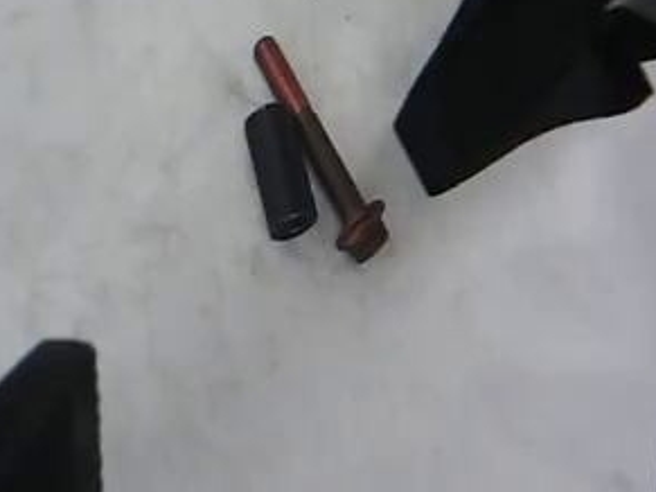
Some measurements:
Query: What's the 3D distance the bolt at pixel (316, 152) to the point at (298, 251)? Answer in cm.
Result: 3.3 cm
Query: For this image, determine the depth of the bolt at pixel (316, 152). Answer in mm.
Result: 364 mm
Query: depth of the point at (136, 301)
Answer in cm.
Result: 34.8 cm
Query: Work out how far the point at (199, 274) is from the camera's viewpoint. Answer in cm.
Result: 35.6 cm
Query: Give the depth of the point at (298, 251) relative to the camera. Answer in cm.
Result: 36.7 cm
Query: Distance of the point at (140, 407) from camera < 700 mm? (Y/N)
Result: Y
